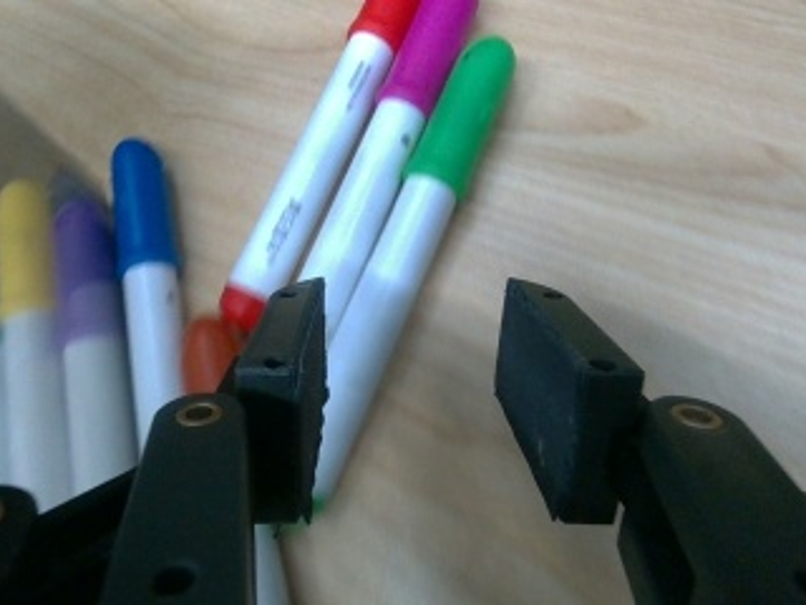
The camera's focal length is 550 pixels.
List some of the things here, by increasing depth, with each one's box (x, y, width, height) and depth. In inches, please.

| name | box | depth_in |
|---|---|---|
| green marker | [315, 38, 201, 471] | 5.5 |
| orange marker | [181, 315, 63, 78] | 5.6 |
| purple marker | [300, 0, 176, 345] | 5.6 |
| purple marker | [53, 199, 86, 293] | 5.7 |
| red marker | [219, 0, 199, 333] | 5.8 |
| blue marker | [111, 139, 73, 310] | 6.1 |

